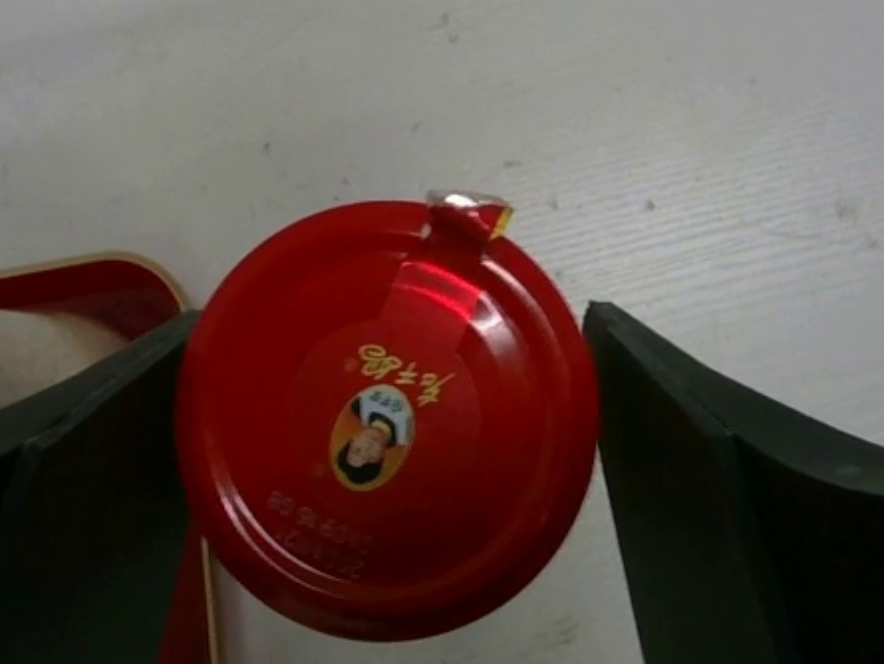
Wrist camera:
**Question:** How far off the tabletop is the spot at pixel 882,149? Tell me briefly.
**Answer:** Relative to the tabletop, the height of the spot at pixel 882,149 is 0.0 cm.

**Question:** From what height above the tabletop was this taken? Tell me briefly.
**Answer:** The lens's height over the tabletop is 25.3 cm.

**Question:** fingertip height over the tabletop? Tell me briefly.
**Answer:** To bring its tips level with the tabletop, the hand must descend 10.5 cm.

